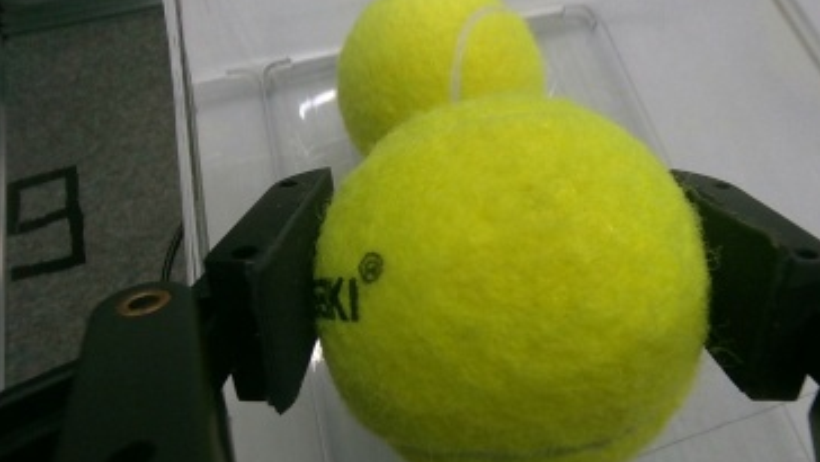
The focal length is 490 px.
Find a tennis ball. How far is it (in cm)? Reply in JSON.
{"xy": [510, 285], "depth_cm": 6.9}
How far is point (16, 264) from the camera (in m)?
0.858
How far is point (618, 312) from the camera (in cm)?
6.9
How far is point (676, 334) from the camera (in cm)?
7.3
